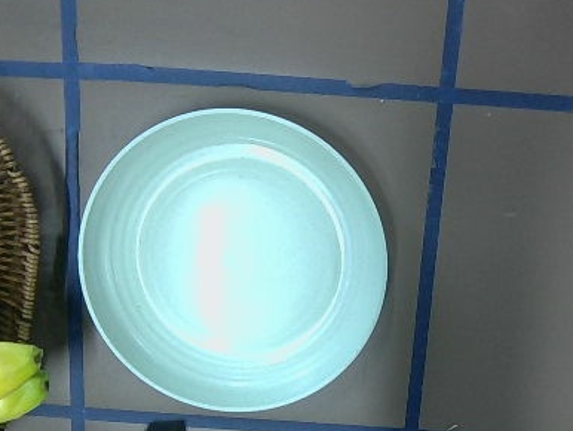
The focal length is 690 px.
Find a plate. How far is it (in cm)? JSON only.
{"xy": [230, 259], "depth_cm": 45.9}
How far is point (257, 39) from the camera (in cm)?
43.3
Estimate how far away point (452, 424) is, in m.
0.494
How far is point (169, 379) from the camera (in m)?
0.465
